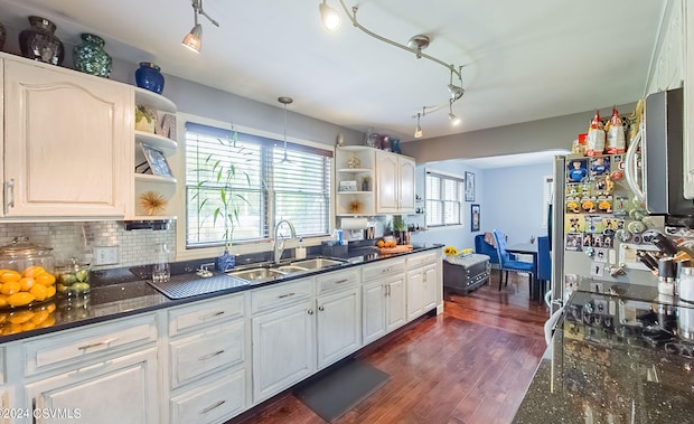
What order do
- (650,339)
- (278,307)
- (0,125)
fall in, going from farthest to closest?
(278,307), (0,125), (650,339)

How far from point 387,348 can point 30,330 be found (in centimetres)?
257

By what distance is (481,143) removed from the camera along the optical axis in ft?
11.9

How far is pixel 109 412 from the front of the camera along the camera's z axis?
1.44 m

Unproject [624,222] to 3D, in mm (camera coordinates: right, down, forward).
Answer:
(1826, 68, 1973)

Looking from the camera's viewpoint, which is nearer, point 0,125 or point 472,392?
point 0,125

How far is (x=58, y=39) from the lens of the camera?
5.40 feet

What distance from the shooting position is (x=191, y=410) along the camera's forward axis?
170 centimetres

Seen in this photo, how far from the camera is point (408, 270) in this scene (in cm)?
334

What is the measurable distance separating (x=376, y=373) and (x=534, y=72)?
2.61 m

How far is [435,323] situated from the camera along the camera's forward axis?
11.7 feet

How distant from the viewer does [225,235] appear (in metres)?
2.56

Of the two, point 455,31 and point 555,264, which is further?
point 555,264

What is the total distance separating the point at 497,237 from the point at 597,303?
3736 mm

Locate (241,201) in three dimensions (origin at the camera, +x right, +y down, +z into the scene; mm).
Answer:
(-927, -87, 2678)

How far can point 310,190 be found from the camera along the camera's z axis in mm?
3230

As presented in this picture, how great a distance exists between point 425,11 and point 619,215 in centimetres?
180

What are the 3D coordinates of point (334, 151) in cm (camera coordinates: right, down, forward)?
(-14, -68, 344)

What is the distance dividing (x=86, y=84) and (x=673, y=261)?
3.23 metres

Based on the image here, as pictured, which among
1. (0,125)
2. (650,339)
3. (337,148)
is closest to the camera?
(650,339)

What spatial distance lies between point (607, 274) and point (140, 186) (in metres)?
3.21

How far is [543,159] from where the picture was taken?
5.85 metres
